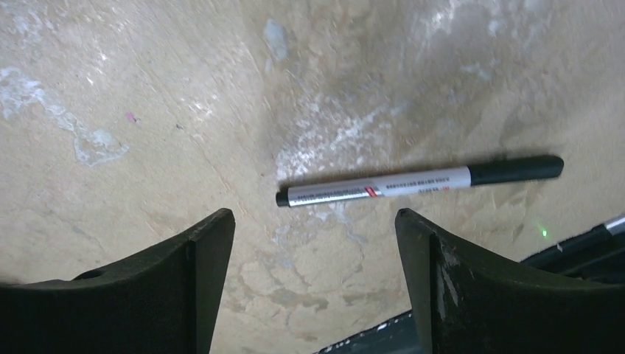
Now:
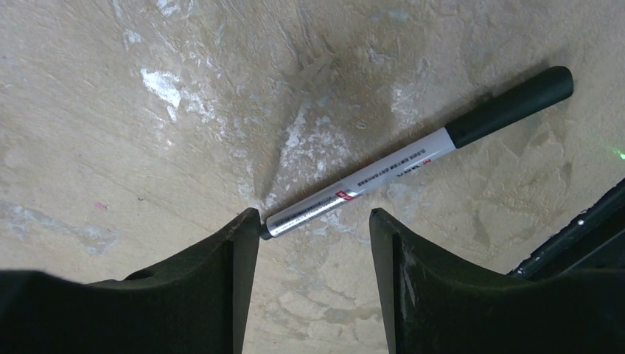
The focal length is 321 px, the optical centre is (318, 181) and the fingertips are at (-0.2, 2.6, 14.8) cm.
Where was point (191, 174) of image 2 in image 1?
[246, 123]
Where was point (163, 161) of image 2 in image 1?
[228, 102]
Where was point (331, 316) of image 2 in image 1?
[279, 295]
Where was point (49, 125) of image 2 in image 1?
[140, 21]
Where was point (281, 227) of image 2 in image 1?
[300, 200]
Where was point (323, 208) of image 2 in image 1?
[347, 196]
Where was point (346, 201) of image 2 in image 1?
[367, 197]
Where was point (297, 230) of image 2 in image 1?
[304, 207]
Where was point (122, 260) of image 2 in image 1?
[110, 178]
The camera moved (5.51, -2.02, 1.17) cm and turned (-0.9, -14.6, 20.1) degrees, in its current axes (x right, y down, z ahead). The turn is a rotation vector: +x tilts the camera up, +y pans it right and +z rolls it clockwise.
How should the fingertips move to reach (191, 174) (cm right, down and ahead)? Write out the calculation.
Match in image 1: (246, 123)
Lens distortion: small
Without the rotation = (246, 123) rotated by (0.9, 14.6, -20.1) degrees = (311, 133)
Shift in x = 311 − 191 = 120 px
Pixels from centre = 311 − 318 = -7 px
Depth = (focal length × move right − pixels from centre × move ahead) ÷ shift = (321 × 5.51 − (-7) × 1.17) ÷ 120 = (1768.71 − (-8.19)) ÷ 120 = 1776.9 ÷ 120 = 14.8 cm
Right of the camera = (x − centre x) × depth ÷ focal length = (191 − 318) × 14.8 ÷ 321 = -5.9 cm
Down from the camera = (y − centre y) × depth ÷ focal length = (174 − 181) × 14.8 ÷ 321 = -0.3 cm
From the fingertips = (right, down, depth) − fingertips = (-5.9, -0.3, 14.8) − (-0.2, 2.6, 14.8) = (-5.7, -2.9, 0.0) cm
Would closing now pinch that exact spot? no
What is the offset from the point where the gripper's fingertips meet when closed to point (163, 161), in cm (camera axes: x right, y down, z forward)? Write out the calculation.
Match in image 1: (228, 102)
Lens distortion: small
Without the rotation = (228, 102) rotated by (0.9, 14.6, -20.1) degrees = (289, 121)
Shift in x = 289 − 163 = 126 px
Pixels from centre = 289 − 318 = -29 px
Depth = (focal length × move right − pixels from centre × move ahead) ÷ shift = (321 × 5.51 − (-29) × 1.17) ÷ 126 = (1768.71 − (-33.93)) ÷ 126 = 1802.64 ÷ 126 = 14.3 cm
Right of the camera = (x − centre x) × depth ÷ focal length = (163 − 318) × 14.3 ÷ 321 = -6.9 cm
Down from the camera = (y − centre y) × depth ÷ focal length = (161 − 181) × 14.3 ÷ 321 = -0.9 cm
From the fingertips = (right, down, depth) − fingertips = (-6.9, -0.9, 14.3) − (-0.2, 2.6, 14.8) = (-6.7, -3.5, -0.5) cm
Would closing now pinch that exact spot? no
